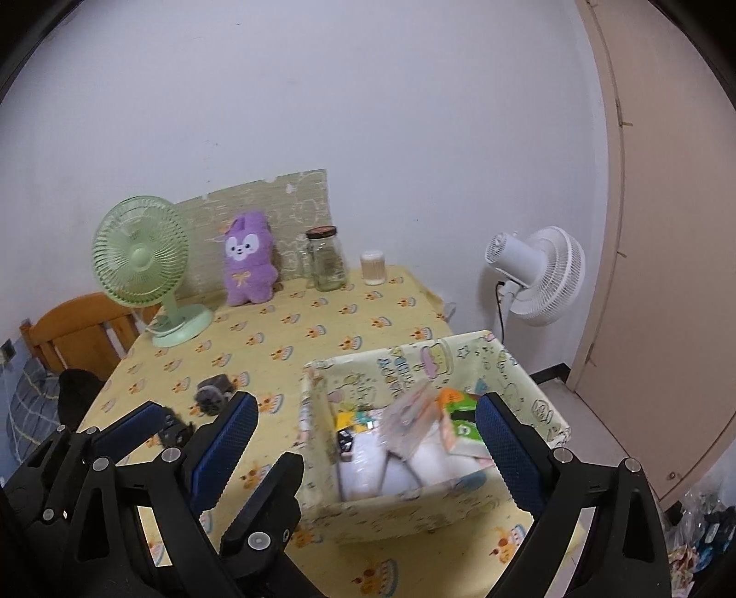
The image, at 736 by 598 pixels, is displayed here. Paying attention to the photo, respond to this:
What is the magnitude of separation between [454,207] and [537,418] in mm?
676

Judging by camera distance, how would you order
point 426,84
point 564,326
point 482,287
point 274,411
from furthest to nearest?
1. point 564,326
2. point 482,287
3. point 426,84
4. point 274,411

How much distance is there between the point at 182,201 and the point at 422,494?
80.0 cm

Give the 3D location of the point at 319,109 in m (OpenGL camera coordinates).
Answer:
(-0.115, 0.511, -0.554)

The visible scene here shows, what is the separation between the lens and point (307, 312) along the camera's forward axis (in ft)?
1.910

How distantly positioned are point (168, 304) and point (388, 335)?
1.633 feet

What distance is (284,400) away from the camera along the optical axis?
364 mm

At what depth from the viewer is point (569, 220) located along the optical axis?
0.798 m

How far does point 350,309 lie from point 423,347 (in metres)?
0.303

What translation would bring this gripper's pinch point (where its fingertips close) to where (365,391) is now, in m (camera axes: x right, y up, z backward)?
(-0.002, -0.040, -0.158)

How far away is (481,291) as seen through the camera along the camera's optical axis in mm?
880

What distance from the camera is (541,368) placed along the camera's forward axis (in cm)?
114.7

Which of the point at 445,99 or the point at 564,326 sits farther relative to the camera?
the point at 564,326

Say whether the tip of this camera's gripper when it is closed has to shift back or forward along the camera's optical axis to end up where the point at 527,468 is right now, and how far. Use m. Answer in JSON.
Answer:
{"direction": "back", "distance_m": 0.064}

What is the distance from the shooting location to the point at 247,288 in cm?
62.2

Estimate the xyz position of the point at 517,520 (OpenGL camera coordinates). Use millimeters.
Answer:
(139, -186, -182)

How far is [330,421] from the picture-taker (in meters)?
0.272

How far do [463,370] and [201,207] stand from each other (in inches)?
28.13

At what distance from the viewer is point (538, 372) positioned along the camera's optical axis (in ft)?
3.814

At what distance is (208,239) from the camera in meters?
0.658

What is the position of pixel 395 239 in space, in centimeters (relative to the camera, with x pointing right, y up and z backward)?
(8.2, 21.2, -75.3)

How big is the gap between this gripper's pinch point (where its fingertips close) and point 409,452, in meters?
0.128

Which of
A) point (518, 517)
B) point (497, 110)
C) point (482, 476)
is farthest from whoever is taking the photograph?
point (497, 110)

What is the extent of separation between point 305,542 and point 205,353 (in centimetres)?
40.5

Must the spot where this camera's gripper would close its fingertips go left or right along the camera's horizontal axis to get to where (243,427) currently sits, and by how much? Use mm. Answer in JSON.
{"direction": "left", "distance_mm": 47}

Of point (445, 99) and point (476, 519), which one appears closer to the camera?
point (476, 519)
